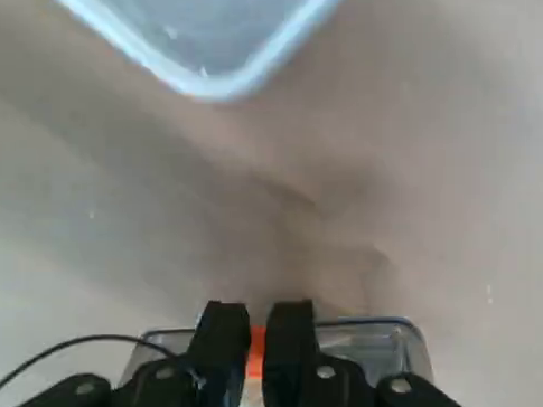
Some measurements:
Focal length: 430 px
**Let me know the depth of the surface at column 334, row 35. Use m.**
0.166 meters

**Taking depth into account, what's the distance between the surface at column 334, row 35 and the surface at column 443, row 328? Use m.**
0.188 meters

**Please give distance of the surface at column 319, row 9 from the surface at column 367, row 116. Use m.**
0.050 meters

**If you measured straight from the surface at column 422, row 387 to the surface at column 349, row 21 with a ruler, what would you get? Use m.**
0.129 meters

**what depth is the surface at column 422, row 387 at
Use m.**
0.096 meters

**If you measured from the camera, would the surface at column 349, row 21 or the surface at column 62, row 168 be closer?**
The surface at column 349, row 21

